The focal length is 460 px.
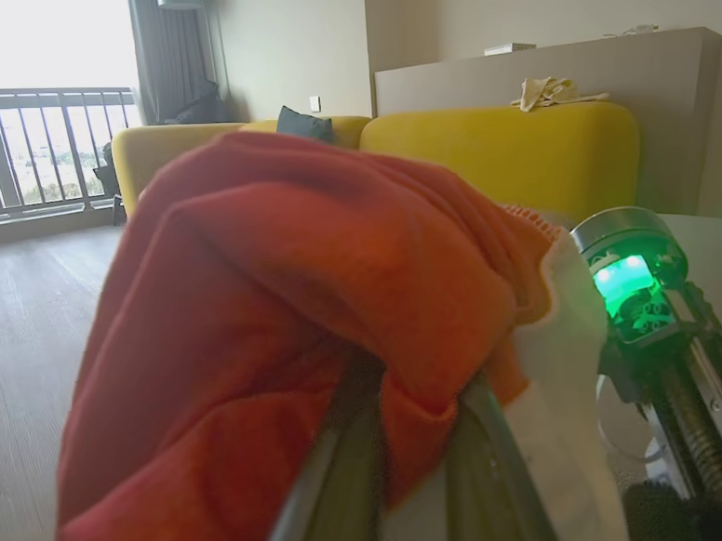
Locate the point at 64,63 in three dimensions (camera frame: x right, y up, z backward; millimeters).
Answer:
(-1958, 1377, -3214)

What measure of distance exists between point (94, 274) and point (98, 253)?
1.408 ft

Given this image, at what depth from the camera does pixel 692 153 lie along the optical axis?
4.283 ft

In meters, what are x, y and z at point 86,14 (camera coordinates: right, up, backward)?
(-1.843, 1.727, -3.219)

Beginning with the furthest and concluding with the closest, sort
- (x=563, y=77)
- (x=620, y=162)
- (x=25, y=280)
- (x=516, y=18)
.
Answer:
1. (x=25, y=280)
2. (x=516, y=18)
3. (x=563, y=77)
4. (x=620, y=162)

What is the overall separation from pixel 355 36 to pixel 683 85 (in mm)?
1621

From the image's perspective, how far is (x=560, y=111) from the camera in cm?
132.3

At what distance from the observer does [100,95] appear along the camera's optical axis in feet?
11.081

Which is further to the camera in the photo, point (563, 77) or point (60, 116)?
point (60, 116)

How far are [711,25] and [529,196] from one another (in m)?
0.867

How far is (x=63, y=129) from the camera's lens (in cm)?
329.2

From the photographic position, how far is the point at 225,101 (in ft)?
11.531

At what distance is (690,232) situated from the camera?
3.058 feet

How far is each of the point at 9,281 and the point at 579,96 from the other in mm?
2595

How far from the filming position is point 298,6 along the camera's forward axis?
2.637 metres

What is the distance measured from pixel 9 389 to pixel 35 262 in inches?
58.64

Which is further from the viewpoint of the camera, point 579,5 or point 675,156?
point 579,5

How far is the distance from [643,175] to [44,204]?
359.9 cm

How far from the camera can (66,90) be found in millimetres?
3254

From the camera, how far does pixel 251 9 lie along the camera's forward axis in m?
3.003

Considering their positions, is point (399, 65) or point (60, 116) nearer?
point (399, 65)

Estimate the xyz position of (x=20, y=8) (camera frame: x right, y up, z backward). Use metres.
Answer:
(-2.130, 1.641, -3.009)

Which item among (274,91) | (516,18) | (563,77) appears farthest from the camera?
(274,91)
